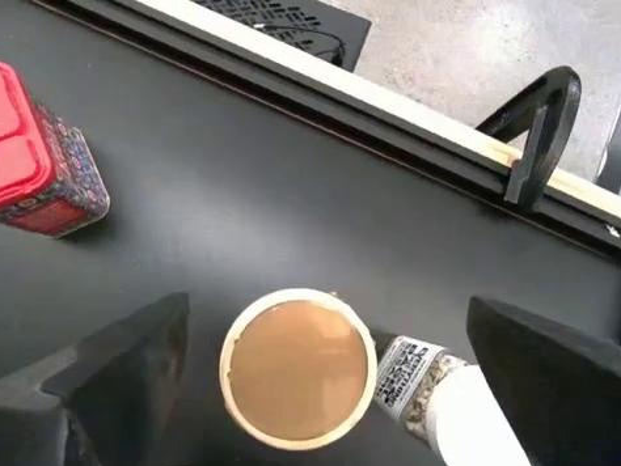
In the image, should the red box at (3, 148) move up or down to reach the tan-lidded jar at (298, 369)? down
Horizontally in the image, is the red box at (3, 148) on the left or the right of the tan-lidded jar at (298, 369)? left
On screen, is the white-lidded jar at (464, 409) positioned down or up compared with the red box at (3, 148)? down
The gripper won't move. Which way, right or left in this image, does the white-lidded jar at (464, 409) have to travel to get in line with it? left
